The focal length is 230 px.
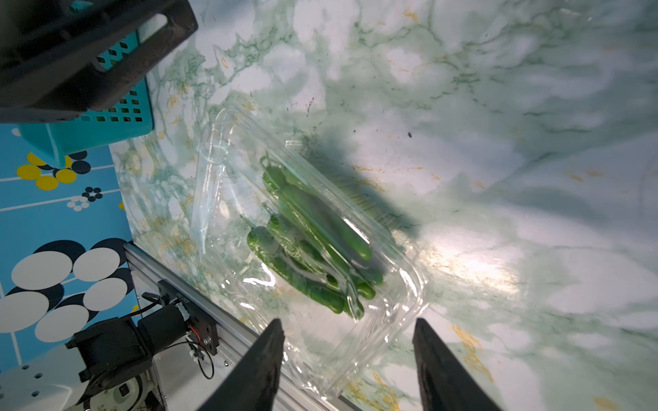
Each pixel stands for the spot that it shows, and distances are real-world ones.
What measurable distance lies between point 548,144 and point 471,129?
3.5 centimetres

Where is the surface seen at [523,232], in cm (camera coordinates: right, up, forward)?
(10.1, -1.6, 12.7)

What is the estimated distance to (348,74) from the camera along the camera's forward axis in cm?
16.0

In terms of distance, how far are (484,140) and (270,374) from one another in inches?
5.69

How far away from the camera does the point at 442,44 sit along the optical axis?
0.128m

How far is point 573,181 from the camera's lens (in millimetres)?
113

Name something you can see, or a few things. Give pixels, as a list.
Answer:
- clear clamshell container (391, 313)

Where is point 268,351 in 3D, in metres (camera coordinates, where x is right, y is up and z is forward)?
(-0.024, -0.047, 0.077)

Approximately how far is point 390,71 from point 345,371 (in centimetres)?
24.3

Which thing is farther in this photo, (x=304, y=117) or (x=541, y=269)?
(x=304, y=117)

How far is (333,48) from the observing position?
0.161 meters

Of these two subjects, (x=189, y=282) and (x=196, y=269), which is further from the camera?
(x=189, y=282)

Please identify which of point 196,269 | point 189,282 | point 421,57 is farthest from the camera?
point 189,282

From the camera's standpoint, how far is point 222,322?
1.204ft

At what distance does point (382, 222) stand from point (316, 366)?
0.174 metres

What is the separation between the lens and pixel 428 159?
5.68 inches

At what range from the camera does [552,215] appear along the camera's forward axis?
0.119 meters

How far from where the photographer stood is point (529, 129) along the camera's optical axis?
117 millimetres
